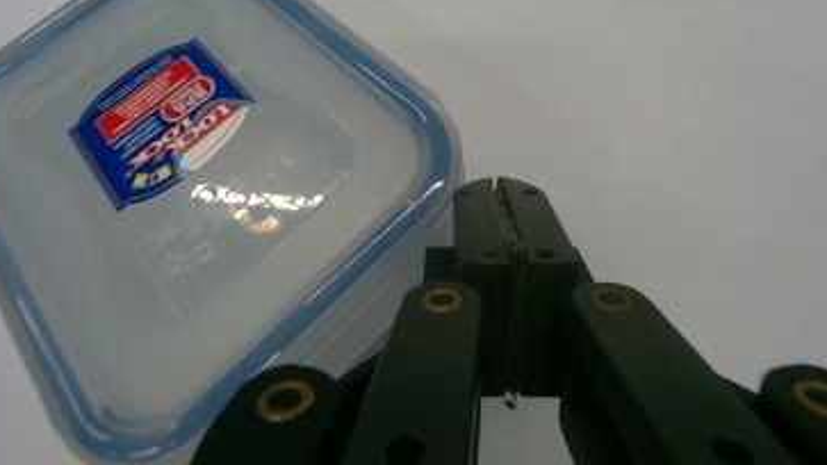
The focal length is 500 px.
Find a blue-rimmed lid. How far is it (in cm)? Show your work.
Position in the image: (217, 158)
Edge pixels: (11, 311), (354, 36)
Span in the image = √((354 - 11)² + (311 - 36)²) = 440 px
True span ≈ 14.6 cm
Distance from the camera = focal length · true span / span in the image = 500 · 14.6 / 440 = 16.6 cm
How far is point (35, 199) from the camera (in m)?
0.178
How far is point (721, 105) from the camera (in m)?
0.158
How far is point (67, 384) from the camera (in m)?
0.139
